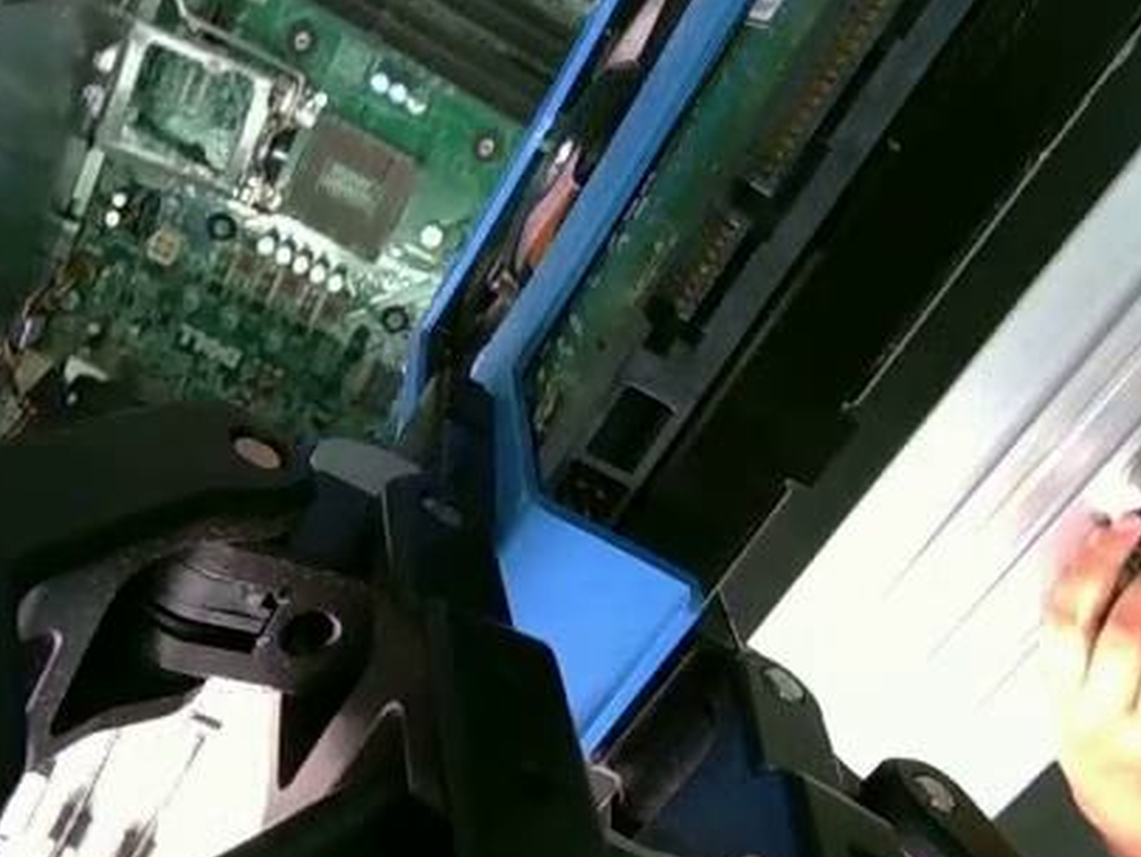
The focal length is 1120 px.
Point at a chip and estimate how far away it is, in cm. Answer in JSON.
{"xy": [353, 184], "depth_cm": 41.6}
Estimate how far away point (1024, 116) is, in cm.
11.1
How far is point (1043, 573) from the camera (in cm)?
50.8
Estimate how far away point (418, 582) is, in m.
0.11
